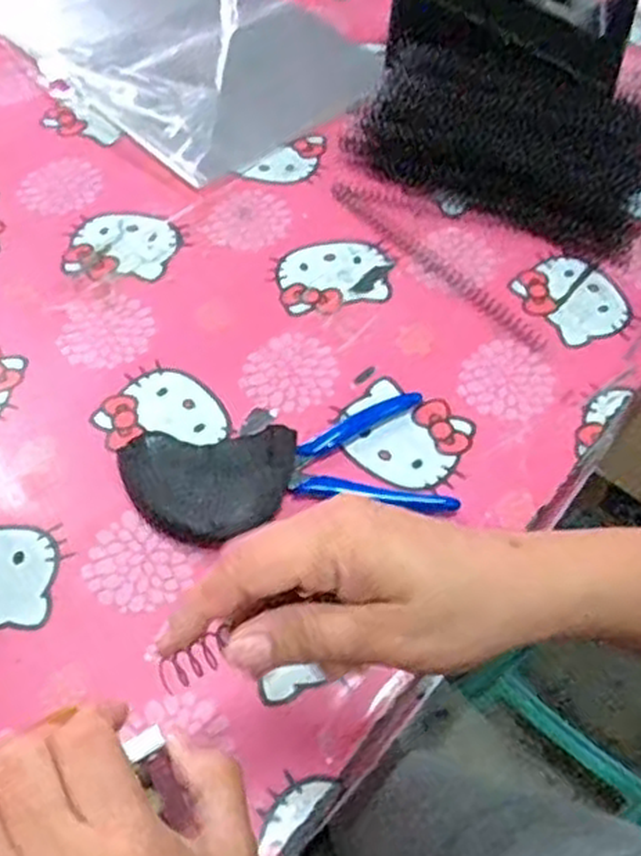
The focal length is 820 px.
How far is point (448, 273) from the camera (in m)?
0.609
